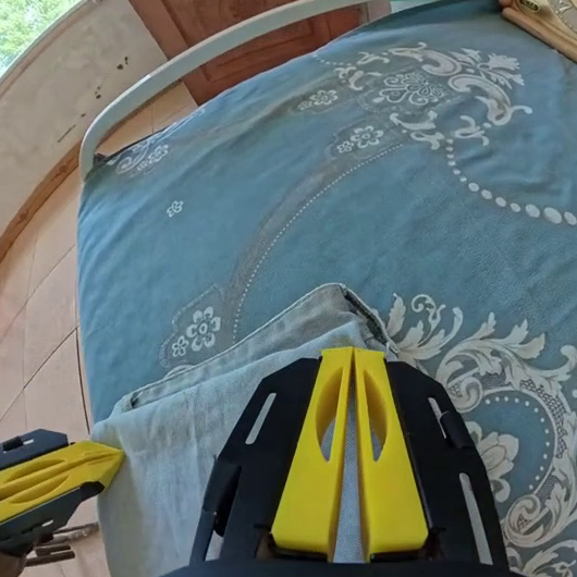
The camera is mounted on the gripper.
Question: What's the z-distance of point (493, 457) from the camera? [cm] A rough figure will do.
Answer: About 18 centimetres from the camera.

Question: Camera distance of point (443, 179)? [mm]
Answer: Looks like 304 millimetres.

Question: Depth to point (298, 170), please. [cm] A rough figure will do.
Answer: It's roughly 37 centimetres from the lens.

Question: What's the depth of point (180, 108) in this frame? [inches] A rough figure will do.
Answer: Its depth is about 83 inches.

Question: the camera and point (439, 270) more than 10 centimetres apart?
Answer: Yes.

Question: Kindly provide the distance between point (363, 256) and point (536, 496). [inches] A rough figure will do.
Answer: Roughly 11 inches in a straight line.

